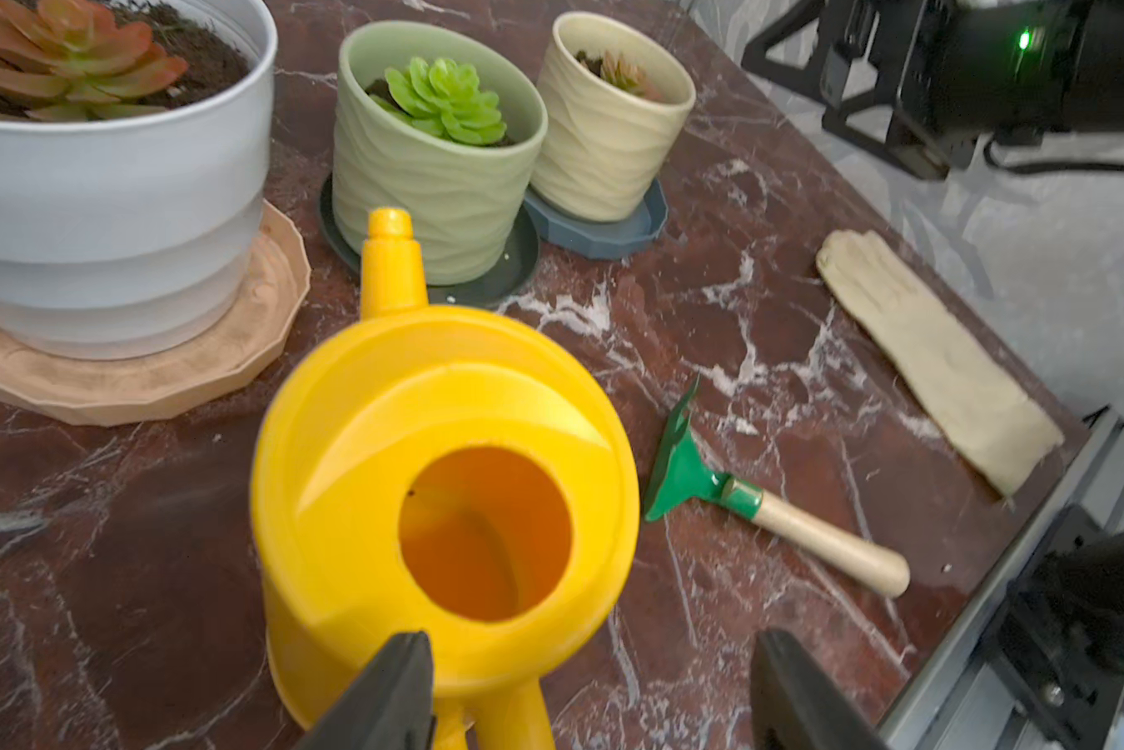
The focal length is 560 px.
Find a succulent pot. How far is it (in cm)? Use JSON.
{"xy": [460, 186], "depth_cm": 26.5}
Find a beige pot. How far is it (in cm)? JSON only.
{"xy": [610, 133], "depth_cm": 35.1}
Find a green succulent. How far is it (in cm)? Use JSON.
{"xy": [438, 99], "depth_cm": 27.6}
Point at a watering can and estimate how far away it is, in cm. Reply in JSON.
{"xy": [444, 467], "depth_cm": 14.3}
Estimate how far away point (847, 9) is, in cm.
26.9
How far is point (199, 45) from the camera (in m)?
0.220
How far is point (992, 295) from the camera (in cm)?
64.4
